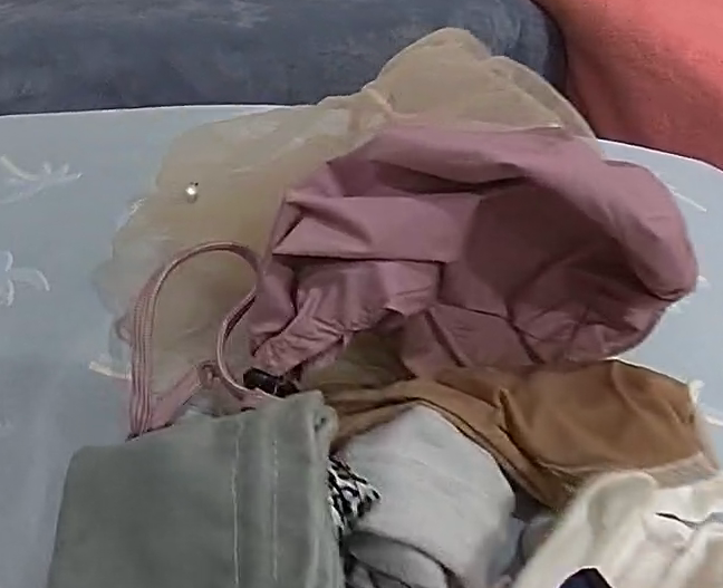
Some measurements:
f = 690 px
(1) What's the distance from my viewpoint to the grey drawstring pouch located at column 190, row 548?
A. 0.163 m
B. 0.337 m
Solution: A
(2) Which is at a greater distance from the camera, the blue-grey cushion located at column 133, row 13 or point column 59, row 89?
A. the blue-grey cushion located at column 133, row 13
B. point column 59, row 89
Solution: A
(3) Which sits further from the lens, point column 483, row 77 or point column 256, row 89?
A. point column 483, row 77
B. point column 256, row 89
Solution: B
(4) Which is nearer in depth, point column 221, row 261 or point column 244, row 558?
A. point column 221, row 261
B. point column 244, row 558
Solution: B
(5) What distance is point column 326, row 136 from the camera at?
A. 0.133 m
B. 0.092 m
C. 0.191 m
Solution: C
